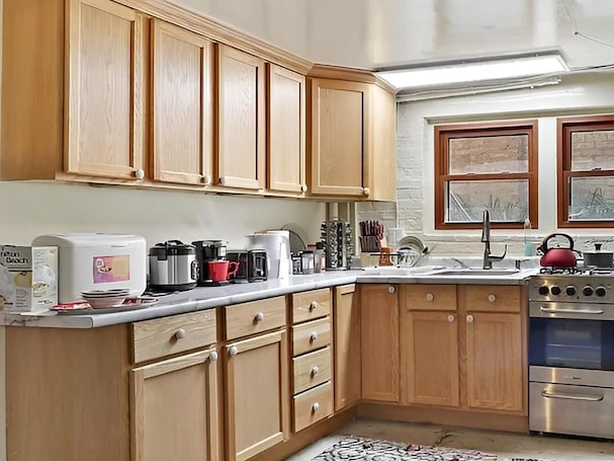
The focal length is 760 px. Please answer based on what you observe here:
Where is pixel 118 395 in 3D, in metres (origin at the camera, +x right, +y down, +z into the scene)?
(-0.64, 0.56, 2.58)

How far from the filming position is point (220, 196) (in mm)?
4228

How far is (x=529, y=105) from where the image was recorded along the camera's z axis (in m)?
5.02

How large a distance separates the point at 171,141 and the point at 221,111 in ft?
1.44

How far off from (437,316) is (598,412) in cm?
97

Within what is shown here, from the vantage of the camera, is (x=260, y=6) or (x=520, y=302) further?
(x=520, y=302)

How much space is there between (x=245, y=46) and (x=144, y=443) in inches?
85.0

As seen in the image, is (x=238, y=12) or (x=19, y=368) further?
(x=238, y=12)

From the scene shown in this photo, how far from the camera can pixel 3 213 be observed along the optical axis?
2894mm

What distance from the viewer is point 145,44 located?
10.7 feet

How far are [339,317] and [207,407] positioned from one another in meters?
1.35

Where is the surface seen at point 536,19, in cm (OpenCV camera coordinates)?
(109, -100, 362)

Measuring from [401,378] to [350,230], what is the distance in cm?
116

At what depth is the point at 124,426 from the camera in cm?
260

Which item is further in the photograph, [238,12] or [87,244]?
[238,12]

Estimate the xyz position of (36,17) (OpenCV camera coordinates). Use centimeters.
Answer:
(-103, -81, 288)

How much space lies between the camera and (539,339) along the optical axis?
4143 millimetres

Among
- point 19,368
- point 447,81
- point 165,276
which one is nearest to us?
point 19,368

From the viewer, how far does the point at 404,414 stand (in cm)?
450

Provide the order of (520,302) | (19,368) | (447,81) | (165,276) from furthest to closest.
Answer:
(447,81) → (520,302) → (165,276) → (19,368)

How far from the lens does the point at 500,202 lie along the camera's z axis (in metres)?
5.18

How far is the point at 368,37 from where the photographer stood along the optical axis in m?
3.99

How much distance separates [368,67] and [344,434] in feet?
7.23
